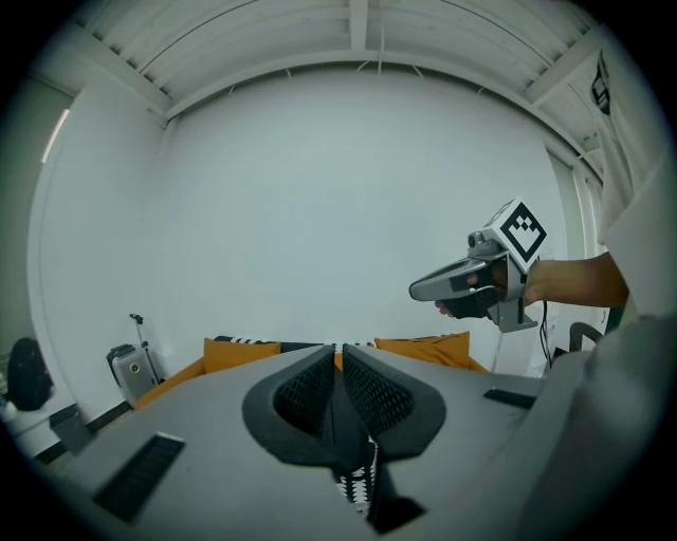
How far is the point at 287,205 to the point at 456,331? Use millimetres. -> 1394
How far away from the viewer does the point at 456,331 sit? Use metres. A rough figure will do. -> 0.91
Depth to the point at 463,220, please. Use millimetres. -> 901
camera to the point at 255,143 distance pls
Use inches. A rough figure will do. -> 37
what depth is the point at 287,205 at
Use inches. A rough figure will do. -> 37
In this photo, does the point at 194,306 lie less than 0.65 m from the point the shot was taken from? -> no
